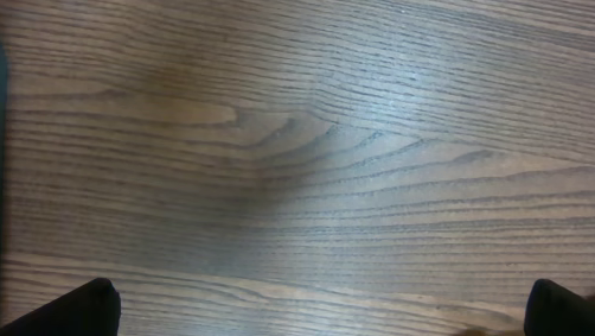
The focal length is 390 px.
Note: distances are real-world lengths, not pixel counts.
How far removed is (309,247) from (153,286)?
11.7cm

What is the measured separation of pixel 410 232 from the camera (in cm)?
28.4

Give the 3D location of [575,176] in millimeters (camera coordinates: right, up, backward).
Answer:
(211, -6, -280)

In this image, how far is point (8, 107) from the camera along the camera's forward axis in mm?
259

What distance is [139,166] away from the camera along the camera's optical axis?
269mm

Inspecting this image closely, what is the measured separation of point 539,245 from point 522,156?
0.241 feet

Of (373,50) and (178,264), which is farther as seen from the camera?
(178,264)

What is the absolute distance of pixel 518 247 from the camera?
0.949 feet

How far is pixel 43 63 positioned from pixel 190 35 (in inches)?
3.79

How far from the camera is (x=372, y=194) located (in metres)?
0.278

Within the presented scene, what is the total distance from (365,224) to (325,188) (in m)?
0.041

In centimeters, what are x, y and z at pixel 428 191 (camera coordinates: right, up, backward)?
(9.6, -1.7, -27.9)

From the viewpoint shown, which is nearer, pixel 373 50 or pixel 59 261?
pixel 373 50

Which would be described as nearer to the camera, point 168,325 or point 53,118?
point 53,118

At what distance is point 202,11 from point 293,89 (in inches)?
3.04

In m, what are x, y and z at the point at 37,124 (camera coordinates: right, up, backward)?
(-0.172, 0.029, -0.262)

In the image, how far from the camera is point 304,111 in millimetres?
266

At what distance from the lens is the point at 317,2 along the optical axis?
0.831ft

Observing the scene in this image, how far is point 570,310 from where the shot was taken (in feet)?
0.239

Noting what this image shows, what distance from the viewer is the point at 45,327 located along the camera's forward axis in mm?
74
